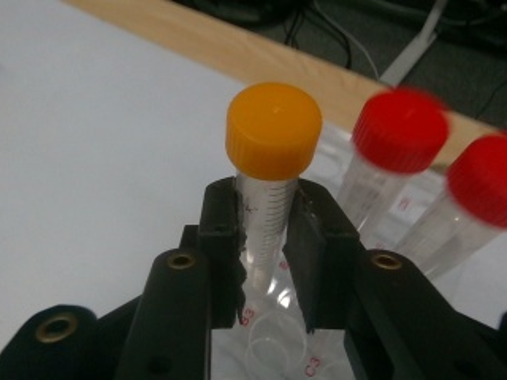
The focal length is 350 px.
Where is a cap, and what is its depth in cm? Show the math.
Location: (401, 130)
Edges: (361, 112), (441, 147)
Size in pixels = sqrt((441 - 361)**2 + (147 - 112)**2) = 87 px
Physical size ~ 2.0 cm
Distance from the camera = focal length * physical size / size in pixels = 350 * 2.0 / 87 = 8.0 cm
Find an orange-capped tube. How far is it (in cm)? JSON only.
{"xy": [274, 121], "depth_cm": 5.9}
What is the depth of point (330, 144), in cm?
24.8
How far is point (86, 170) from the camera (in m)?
0.24
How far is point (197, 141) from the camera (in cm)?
25.0
